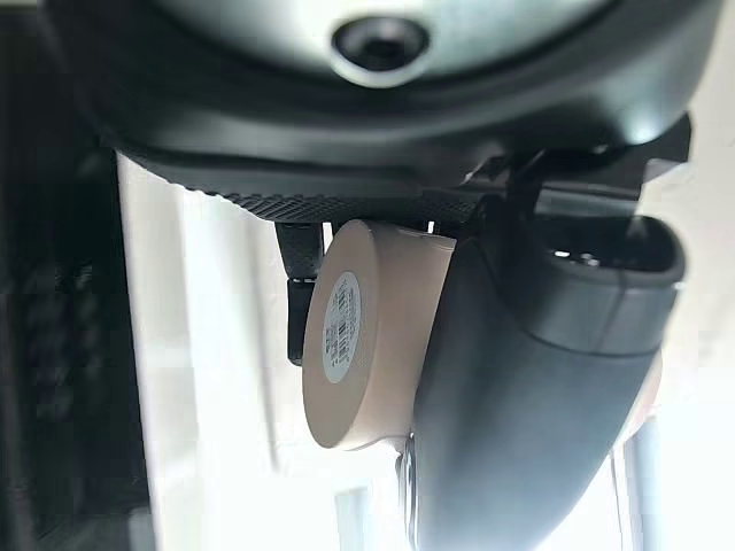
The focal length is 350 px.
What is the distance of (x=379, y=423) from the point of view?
0.270 feet

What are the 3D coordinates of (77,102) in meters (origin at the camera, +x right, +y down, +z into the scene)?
(-0.258, -0.156, 0.290)

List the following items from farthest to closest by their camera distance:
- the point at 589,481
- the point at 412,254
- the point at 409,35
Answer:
the point at 412,254, the point at 589,481, the point at 409,35

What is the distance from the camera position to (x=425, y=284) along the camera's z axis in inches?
3.31

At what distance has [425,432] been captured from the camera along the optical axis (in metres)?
0.07

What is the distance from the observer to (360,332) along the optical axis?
0.09 metres

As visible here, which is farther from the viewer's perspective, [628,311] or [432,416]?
[432,416]

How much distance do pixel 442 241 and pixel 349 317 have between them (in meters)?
0.03

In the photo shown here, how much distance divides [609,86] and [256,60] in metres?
0.04

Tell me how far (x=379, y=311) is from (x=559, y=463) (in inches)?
1.76

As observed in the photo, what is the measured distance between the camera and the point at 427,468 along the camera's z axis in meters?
0.07

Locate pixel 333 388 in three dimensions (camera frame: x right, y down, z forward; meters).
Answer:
(-0.014, 0.028, 0.096)

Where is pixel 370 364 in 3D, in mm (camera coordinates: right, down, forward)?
(-3, 17, 79)

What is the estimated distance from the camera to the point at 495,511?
6.9 cm

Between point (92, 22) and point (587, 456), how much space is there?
9.6 centimetres

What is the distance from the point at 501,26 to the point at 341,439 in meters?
0.09

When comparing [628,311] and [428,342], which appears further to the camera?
[428,342]

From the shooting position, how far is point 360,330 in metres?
0.09

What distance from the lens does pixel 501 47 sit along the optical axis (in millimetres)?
40

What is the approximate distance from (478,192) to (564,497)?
69mm

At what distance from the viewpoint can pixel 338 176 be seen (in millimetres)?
59

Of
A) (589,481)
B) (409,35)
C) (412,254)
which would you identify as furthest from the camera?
(412,254)

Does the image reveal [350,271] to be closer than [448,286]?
No
